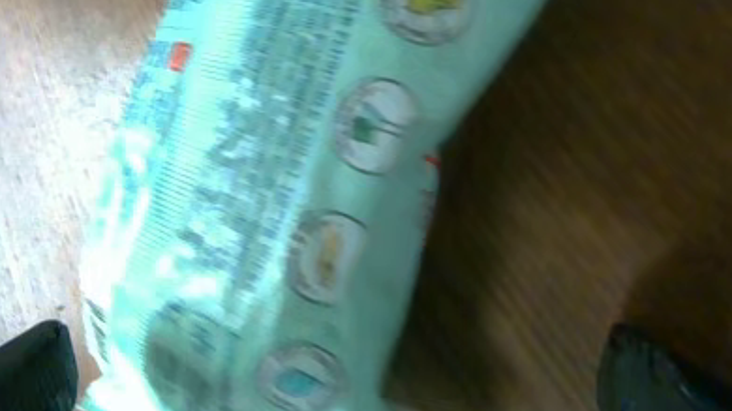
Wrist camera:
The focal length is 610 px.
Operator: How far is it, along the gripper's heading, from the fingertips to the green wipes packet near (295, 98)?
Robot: 0.014 m.
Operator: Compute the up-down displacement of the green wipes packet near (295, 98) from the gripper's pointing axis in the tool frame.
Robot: 0.038 m up.
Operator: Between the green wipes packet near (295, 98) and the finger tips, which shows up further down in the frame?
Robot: The finger tips.
